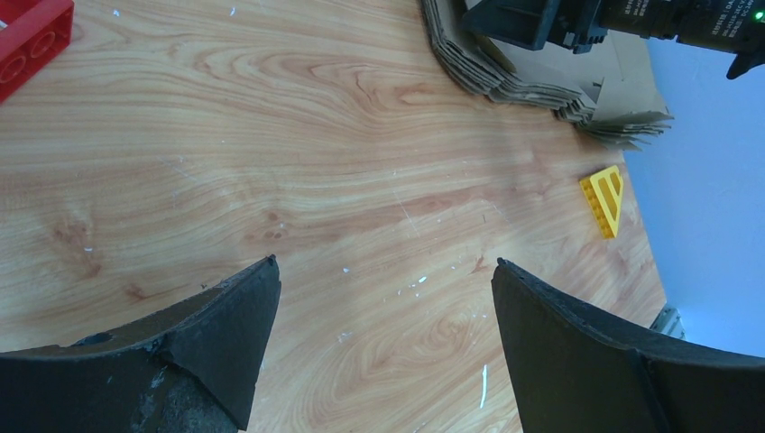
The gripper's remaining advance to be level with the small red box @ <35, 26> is 2.6 inches.
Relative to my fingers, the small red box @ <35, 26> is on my left.
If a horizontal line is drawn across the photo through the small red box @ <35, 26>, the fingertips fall below it.
